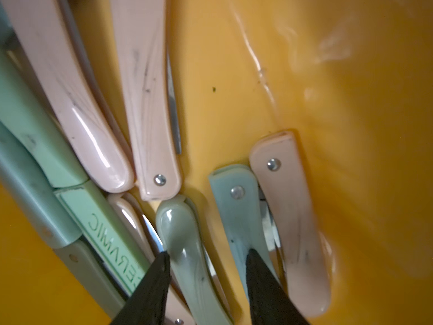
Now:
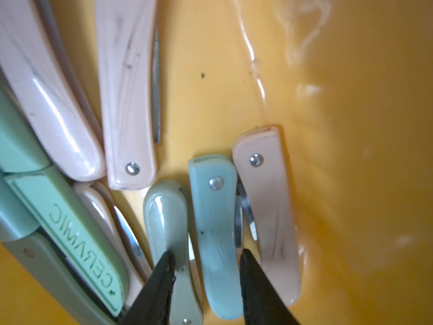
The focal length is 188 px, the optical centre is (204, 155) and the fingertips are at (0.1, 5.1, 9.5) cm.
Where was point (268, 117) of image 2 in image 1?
[280, 122]
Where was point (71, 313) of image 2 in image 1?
[109, 315]
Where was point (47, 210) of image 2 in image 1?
[87, 219]
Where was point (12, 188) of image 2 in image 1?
[60, 201]
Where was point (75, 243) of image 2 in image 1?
[110, 249]
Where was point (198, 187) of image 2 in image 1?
[220, 197]
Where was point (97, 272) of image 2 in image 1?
[129, 276]
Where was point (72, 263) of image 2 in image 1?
[109, 267]
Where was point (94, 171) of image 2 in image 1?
[123, 183]
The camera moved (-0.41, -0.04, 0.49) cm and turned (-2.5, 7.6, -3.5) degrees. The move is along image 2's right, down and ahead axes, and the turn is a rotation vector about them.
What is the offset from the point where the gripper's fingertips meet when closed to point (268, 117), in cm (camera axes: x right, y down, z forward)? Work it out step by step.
Match in image 1: (280, 122)
Lens distortion: small, but non-square pixels can throw off triangulation
Depth ~ 8.5 cm
Right of the camera = (x - centre x) * depth / focal length = (268 - 204) * 8.5 / 188 = 2.9 cm
Down from the camera = (y - centre y) * depth / focal length = (117 - 155) * 8.5 / 188 = -1.7 cm
From the fingertips = (right, down, depth) - fingertips = (2.9, -1.7, 8.5) - (0.1, 5.1, 9.5) = (2.8, -6.8, -1.0) cm
Between the fingers? no
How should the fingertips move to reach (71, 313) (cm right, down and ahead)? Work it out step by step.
Match in image 1: (109, 315)
Lens distortion: small
Without the rotation = (109, 315) rotated by (2.5, -7.6, 3.5) degrees = (69, 307)
Parallax in y = 307 - 313 = -6 px, too small to triangulate
Depth ~ 10.1 cm
Right of the camera ~ -7.2 cm
Down from the camera ~ 7.9 cm
From the fingertips = (right, down, depth) - fingertips = (-7.2, 7.9, 10.1) - (0.1, 5.1, 9.5) = (-7.3, 2.8, 0.6) cm
Between the fingers? no
